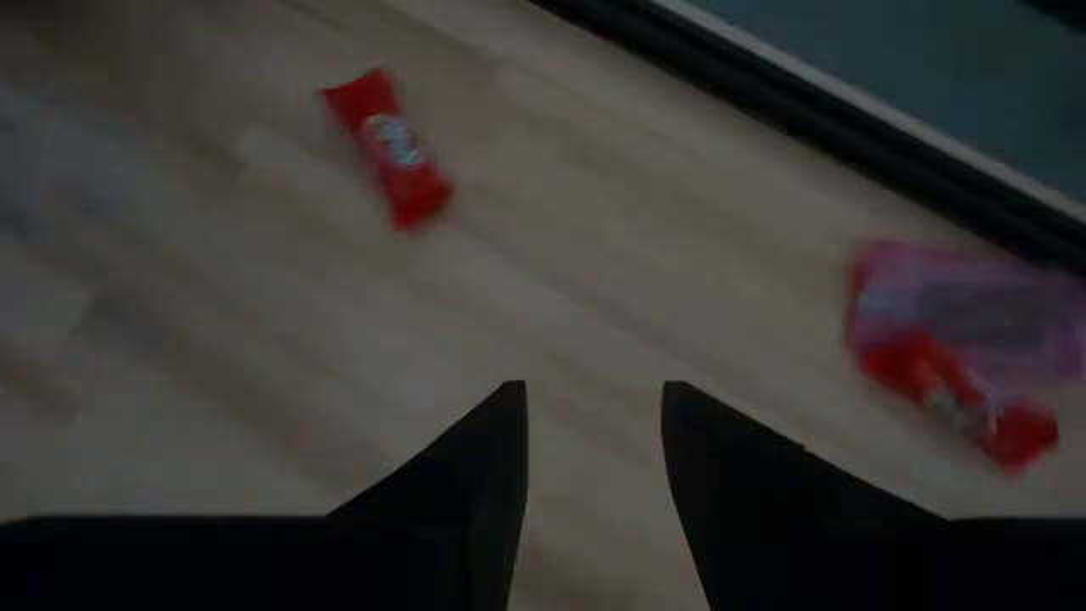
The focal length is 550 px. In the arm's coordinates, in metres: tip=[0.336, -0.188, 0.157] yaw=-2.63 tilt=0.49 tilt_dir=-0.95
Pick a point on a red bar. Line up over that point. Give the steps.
Red bar: pixel (1015, 435)
Spot straight below the gripper: (587, 388)
Gap right in the picture ≈ 0.198 m
Gap up in the picture ≈ -0.021 m
Picture right, in the arm's axes = (cos(yaw), sin(yaw)) = (cos(-2.63), sin(-2.63)) = (-0.872, -0.490)
Picture up, in the arm's axes = (-sin(yaw), cos(yaw)) = (0.490, -0.872)
Move = gap right · picture right + gap up · picture up = 0.198 · (-0.872, -0.490) + (-0.021) · (0.490, -0.872) = (-0.183, -0.079) m
Goal = tip + move = (0.336, -0.188) + (-0.183, -0.079) = (0.153, -0.267) m
Distance to move = √((-0.183)² + (-0.079)²) = 0.199 m
Already lined up (within 0.02 m)? 0.199 ≥ 0.02, so no
